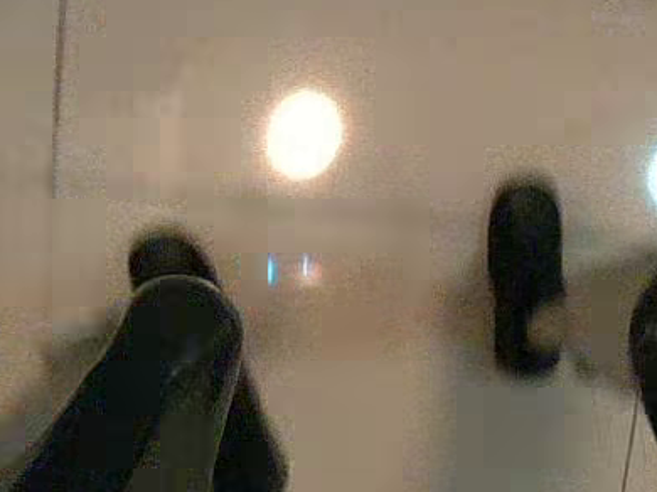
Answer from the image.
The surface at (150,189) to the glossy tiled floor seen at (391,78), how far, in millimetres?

around 223 millimetres

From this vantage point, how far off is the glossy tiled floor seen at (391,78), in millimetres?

around 592 millimetres

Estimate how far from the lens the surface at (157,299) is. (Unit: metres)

around 0.093 metres

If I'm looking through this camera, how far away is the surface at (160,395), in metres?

around 0.074 metres

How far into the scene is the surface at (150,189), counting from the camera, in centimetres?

around 58.7 centimetres

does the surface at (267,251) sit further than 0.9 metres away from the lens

no

